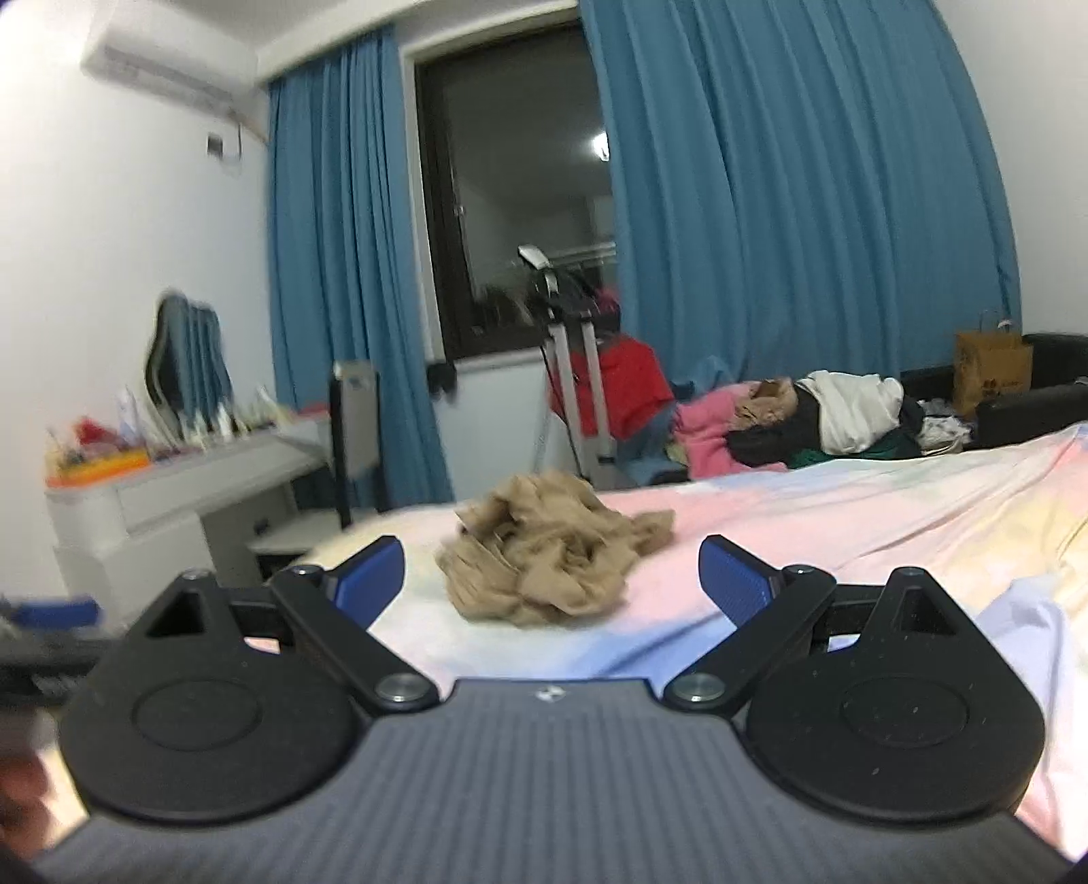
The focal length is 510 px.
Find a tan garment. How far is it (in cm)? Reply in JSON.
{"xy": [538, 553], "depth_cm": 48.0}
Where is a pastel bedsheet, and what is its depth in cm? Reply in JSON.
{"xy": [980, 498], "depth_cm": 49.3}
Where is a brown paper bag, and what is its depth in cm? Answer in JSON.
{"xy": [984, 369], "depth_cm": 121.7}
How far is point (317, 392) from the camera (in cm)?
201.1
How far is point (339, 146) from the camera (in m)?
1.821
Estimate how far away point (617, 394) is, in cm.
146.8
